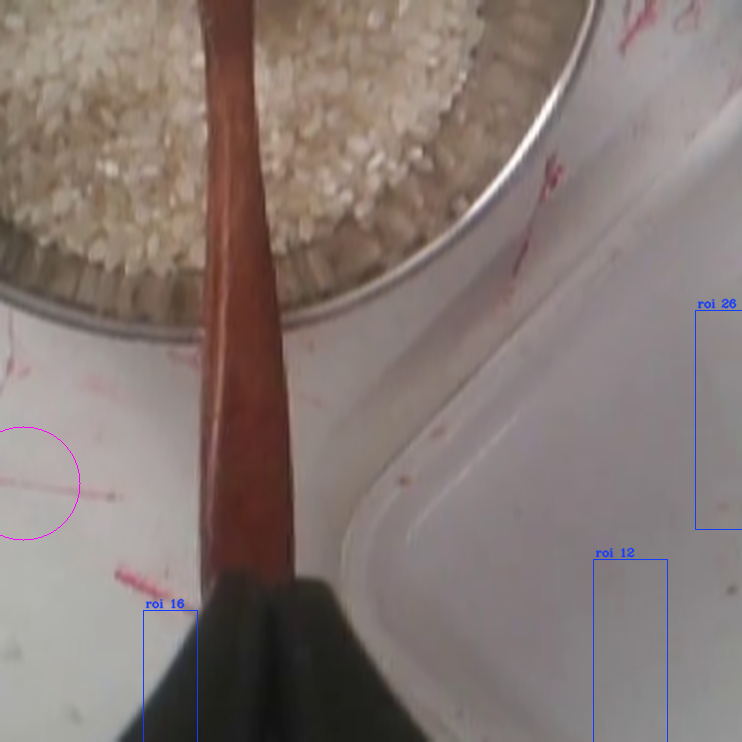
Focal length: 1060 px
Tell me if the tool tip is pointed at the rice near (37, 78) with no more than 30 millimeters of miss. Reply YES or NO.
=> NO.
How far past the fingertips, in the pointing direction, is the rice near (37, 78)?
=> 98 millimeters.
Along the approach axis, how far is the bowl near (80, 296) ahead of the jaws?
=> 73 millimeters.
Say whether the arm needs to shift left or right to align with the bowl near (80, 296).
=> Left.
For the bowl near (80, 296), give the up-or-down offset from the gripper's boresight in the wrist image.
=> Up by 29 millimeters.
